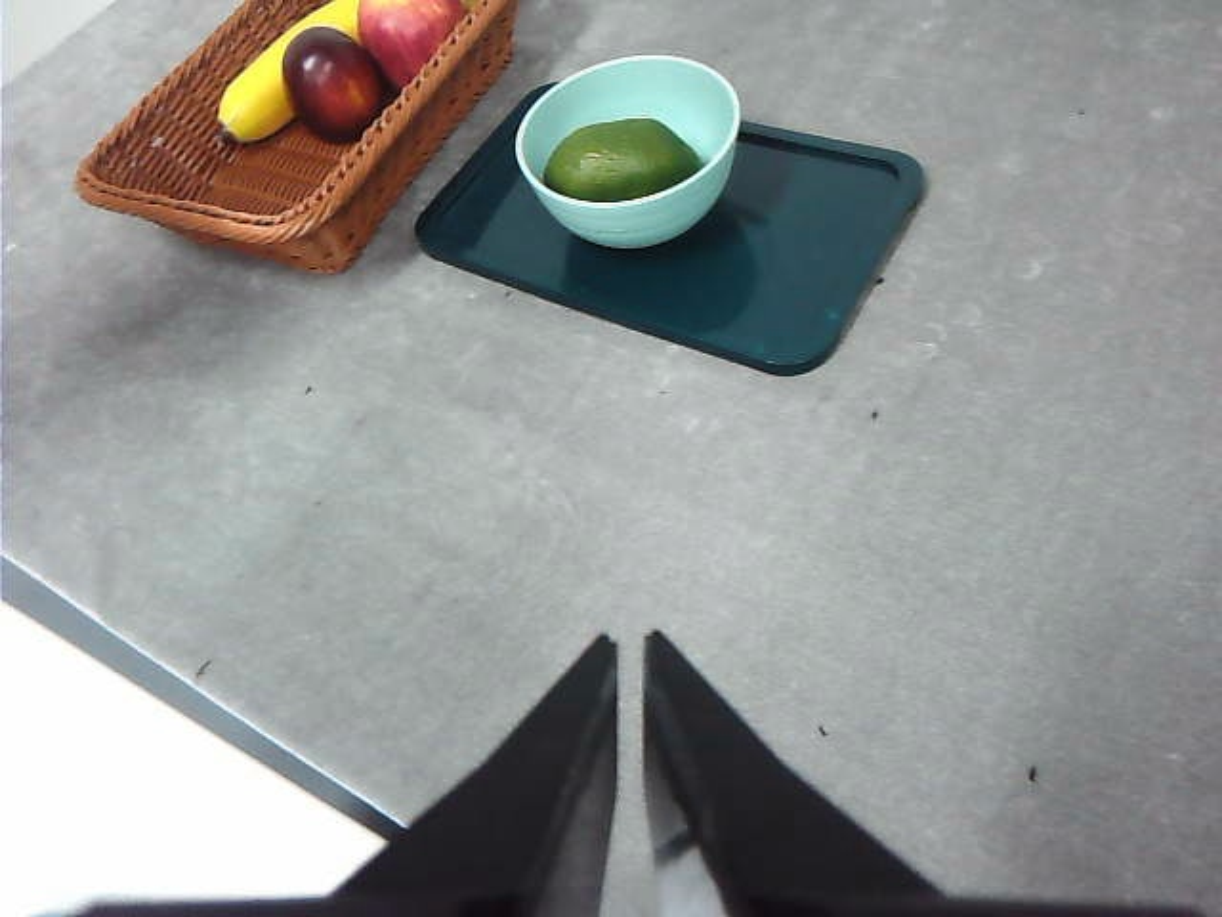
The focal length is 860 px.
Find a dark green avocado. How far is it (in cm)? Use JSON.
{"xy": [619, 159], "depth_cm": 45.6}
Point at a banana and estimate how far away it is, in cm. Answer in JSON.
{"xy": [277, 75], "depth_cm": 56.4}
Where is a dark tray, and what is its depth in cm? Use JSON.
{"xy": [800, 249], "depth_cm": 46.6}
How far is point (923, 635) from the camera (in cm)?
34.7
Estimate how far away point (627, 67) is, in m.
0.489
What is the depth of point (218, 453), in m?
0.462
